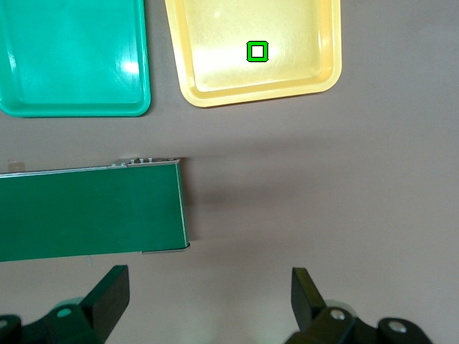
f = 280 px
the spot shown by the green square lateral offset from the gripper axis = Right by 58 millimetres.
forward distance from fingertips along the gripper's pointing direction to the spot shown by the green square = 327 millimetres.
